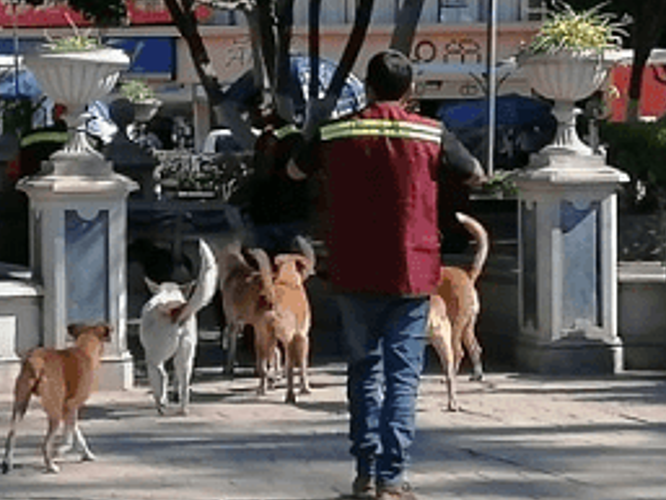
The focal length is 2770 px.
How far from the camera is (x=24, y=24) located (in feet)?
235

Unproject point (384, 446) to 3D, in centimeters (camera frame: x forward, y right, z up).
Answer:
(1009, 19, -72)

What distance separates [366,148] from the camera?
10046 millimetres

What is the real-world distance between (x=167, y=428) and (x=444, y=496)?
2374mm

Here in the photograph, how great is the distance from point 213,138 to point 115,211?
25165 mm

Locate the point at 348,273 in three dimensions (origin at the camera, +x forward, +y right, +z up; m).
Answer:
(9.96, 0.06, -0.08)

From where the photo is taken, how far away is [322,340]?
55.1 ft

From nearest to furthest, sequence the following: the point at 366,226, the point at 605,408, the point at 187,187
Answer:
the point at 366,226, the point at 605,408, the point at 187,187

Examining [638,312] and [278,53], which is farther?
[278,53]

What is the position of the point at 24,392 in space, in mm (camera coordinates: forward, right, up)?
(10784, -1205, -557)

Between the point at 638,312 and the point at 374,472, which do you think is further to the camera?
the point at 638,312

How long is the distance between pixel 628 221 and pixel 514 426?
261 inches

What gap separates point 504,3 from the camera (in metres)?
76.4

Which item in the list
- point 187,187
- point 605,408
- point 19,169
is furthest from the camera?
point 187,187

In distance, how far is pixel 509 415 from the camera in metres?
13.2

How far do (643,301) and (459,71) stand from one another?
5829 cm

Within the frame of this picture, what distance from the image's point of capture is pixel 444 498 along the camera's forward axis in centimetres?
1059

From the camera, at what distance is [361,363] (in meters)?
10.1

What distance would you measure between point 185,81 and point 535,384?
59.9m

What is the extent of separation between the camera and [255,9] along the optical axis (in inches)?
1191

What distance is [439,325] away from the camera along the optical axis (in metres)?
12.8

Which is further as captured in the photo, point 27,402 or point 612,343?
point 612,343

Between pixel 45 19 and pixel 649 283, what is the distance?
2273 inches
